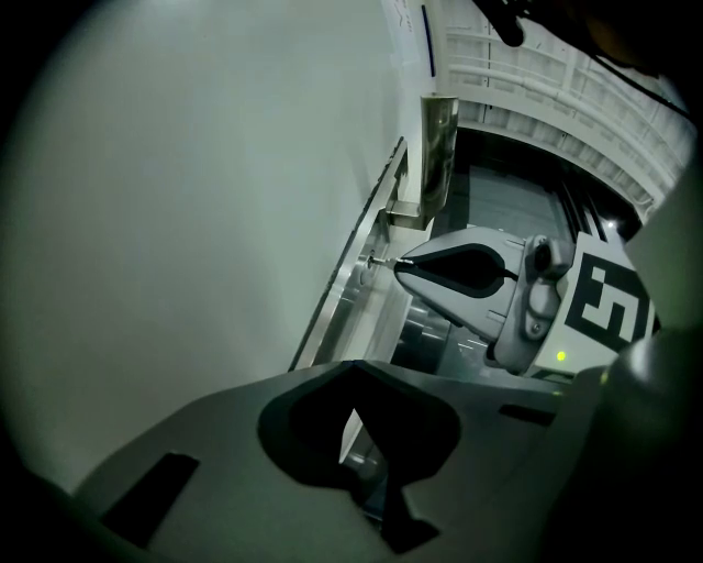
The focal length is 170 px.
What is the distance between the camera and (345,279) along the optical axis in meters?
0.14

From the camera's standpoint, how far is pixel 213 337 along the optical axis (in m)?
0.06

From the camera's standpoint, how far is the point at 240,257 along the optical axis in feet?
0.21

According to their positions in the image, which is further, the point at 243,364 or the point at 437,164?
the point at 437,164

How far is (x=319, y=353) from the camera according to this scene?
0.418ft

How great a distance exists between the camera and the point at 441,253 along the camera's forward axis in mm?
140

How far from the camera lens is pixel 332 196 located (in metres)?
0.11

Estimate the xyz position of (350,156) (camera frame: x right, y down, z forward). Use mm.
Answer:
(0, -97, 112)

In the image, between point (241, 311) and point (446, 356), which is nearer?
point (241, 311)

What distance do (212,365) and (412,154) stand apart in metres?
0.40

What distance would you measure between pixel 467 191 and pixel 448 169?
0.91 meters

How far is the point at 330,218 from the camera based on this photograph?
0.12m

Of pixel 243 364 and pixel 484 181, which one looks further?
pixel 484 181

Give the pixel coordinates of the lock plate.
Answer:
(354,289)

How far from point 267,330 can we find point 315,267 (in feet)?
0.17

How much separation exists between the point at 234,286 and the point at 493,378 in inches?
28.86

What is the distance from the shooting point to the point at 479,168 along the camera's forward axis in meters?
0.77

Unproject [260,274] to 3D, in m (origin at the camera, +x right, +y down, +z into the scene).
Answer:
(-0.045, -0.003, 0.077)
